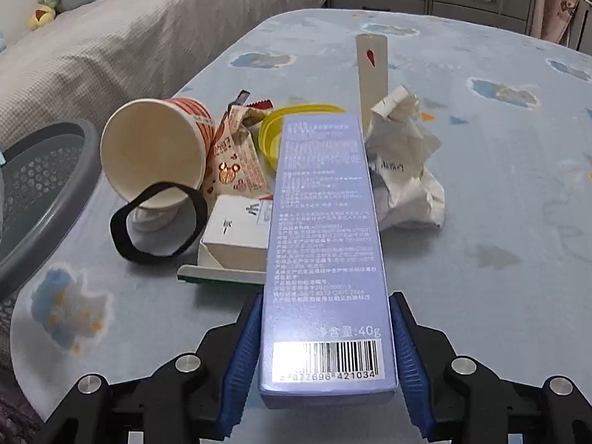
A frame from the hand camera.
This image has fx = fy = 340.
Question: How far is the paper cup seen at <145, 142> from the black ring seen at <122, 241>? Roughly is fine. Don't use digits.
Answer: six centimetres

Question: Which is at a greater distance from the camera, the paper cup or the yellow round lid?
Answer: the yellow round lid

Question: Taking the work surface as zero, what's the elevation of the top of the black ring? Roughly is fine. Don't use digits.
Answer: four centimetres

